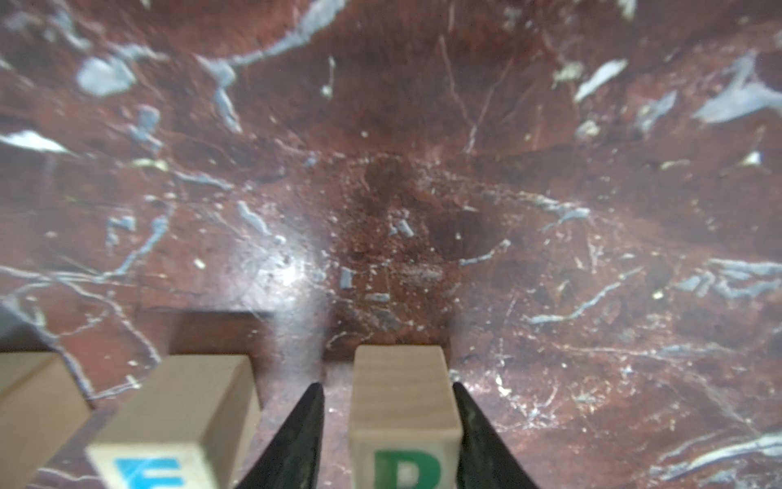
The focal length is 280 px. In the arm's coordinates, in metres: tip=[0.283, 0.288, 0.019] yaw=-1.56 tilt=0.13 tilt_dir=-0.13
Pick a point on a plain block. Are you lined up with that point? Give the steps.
Plain block: pixel (405, 425)
Spot straight below the gripper: (386, 397)
Error right in the picture ≈ 0.004 m
Error up in the picture ≈ 0.012 m (measured parallel to the ground, though from here the point appears below the landing spot)
Picture right, in the arm's axes = (cos(yaw), sin(yaw)) = (cos(-1.56), sin(-1.56)) = (0.011, -1.000)
Picture up, in the arm's axes = (-sin(yaw), cos(yaw)) = (1.000, 0.011)
Move = error right × picture right + error up × picture up = 0.004 × (0.011, -1.000) + 0.012 × (1.000, 0.011) = (0.012, -0.004) m
Target = tip + move = (0.283, 0.288) + (0.012, -0.004) = (0.295, 0.284) m
Length of the move = √(0.012² + (-0.004)²) = 0.013 m
Lined up (within 0.02 m)? 0.013 < 0.02, so yes
